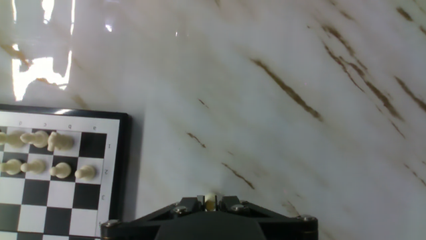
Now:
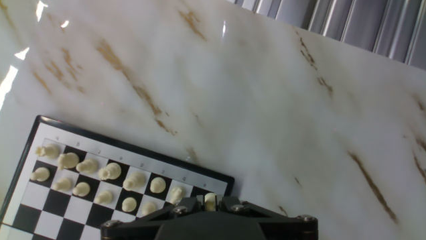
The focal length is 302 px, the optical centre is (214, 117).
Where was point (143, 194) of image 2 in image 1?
[27, 154]
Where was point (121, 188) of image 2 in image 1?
[3, 152]
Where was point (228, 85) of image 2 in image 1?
[104, 19]
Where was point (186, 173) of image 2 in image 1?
[71, 120]
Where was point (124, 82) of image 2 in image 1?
out of view
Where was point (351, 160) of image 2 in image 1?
[256, 66]
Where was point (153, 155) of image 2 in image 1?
[31, 109]
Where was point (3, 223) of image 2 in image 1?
out of view
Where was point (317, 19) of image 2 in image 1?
out of view
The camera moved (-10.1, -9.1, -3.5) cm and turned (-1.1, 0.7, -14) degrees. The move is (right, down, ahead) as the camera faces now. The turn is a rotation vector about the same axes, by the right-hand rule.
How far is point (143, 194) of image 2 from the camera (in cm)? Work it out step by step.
In image 1: (27, 154)
Lens distortion: small
With the camera's turn undone = (27, 154) rotated by (1.1, -0.7, 14) degrees = (19, 101)
Disparity in x = 19 − 143 = -124 px
Pixels from centre = 19 − 214 = -195 px
Depth = (focal length × move right − pixels from centre × move ahead) / disparity = (302 × (-10.1) − (-195) × (-3.5)) / (-124) = (-3050.2 − 682.5) / (-124) = -3732.7 / (-124) = 30.1 cm
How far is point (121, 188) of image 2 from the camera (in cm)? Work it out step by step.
In image 1: (3, 152)
Lens distortion: small
With the camera's turn undone = (3, 152) rotated by (1.1, -0.7, 14) degrees = (-4, 94)
Disparity in x = -4 − 121 = -125 px
Pixels from centre = -4 − 214 = -218 px
Depth = (focal length × move right − pixels from centre × move ahead) / disparity = (302 × (-10.1) − (-218) × (-3.5)) / (-125) = (-3050.2 − 763) / (-125) = -3813.2 / (-125) = 30.5 cm
